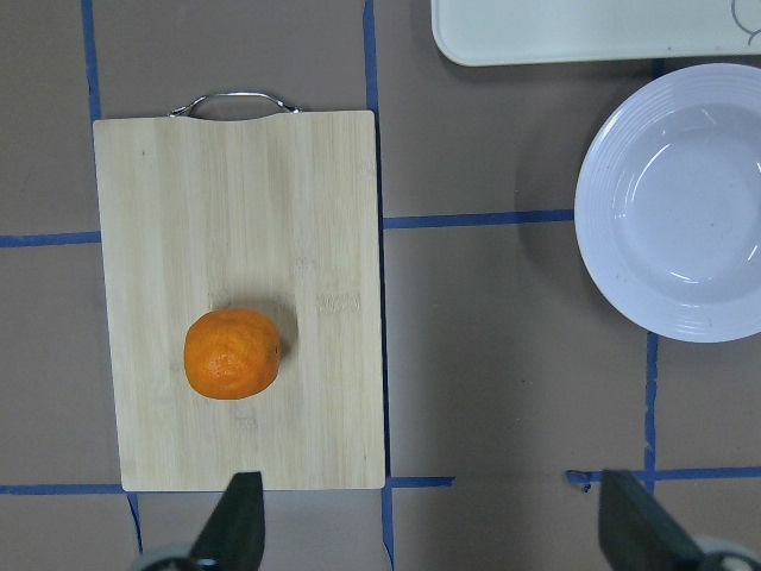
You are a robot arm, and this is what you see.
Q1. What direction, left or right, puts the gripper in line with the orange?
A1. left

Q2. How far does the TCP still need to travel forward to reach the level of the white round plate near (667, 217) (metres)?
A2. roughly 0.318 m

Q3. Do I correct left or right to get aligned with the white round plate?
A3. right

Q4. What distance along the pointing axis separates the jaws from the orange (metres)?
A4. roughly 0.264 m

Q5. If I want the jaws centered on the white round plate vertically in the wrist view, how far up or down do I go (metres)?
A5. up 0.084 m

